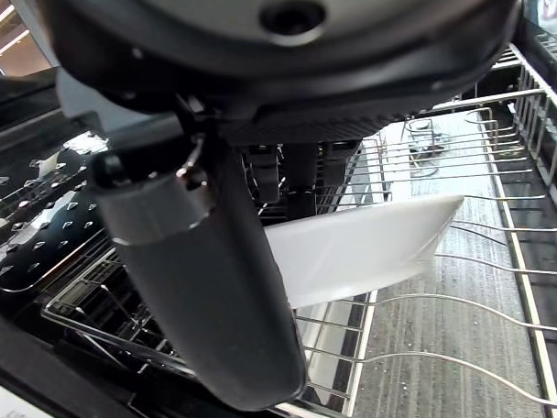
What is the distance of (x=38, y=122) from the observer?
0.599ft

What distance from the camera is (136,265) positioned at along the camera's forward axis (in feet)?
0.20

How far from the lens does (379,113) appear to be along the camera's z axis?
0.06m

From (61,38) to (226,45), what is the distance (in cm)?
2.7

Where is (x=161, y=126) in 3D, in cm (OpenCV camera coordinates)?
(-2.3, -1.6, 5.5)

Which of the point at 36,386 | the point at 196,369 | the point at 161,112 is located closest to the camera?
the point at 161,112

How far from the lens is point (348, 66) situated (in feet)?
0.16

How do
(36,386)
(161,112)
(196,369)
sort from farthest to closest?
(36,386) > (196,369) > (161,112)

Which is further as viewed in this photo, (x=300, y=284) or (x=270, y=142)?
(x=300, y=284)

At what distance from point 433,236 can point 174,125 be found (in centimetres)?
15.0

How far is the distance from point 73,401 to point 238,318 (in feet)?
0.45

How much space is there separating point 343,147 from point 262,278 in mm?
71

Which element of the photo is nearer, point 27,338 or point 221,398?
point 221,398

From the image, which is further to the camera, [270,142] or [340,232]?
[340,232]

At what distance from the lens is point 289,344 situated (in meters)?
0.09

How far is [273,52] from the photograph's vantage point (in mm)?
47

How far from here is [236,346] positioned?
0.244ft

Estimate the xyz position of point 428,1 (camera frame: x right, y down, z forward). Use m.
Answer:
(0.023, -0.032, 0.043)

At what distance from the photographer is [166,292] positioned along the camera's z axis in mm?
64

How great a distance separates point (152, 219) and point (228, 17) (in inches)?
1.49

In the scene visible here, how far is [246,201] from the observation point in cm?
6.9

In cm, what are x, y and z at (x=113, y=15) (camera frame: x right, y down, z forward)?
(-2.6, -3.0, 4.3)

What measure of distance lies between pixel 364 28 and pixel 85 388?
203mm
